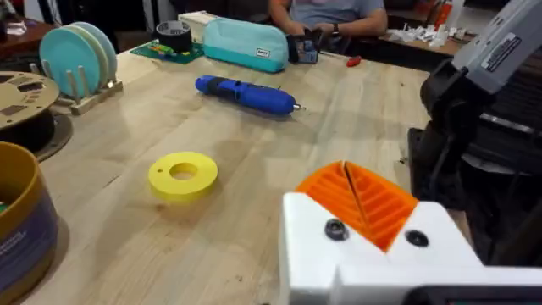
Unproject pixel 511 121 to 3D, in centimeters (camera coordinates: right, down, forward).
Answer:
(94.8, -13.3, 120.0)

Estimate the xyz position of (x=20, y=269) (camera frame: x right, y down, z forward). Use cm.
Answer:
(-20.5, 9.4, 25.5)

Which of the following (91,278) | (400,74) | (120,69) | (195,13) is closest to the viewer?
(91,278)

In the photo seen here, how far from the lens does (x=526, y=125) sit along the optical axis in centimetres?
118.7

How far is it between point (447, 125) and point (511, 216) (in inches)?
56.55

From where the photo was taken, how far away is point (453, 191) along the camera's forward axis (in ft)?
1.43

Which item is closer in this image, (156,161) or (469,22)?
(156,161)

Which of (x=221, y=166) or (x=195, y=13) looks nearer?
(x=221, y=166)

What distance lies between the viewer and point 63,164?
42.2 centimetres

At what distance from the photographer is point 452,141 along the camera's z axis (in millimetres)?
420

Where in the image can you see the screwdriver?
(246, 93)

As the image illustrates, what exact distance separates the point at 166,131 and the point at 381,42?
61.08 inches

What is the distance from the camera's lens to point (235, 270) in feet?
1.04

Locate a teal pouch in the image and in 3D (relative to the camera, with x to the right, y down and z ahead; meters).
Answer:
(246,43), at (-0.056, -0.276, 0.761)

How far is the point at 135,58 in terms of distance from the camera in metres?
0.77

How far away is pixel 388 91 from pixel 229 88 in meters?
0.40

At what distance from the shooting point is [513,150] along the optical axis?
3.832 feet

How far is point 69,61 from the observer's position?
1.753ft

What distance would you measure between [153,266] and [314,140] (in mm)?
326
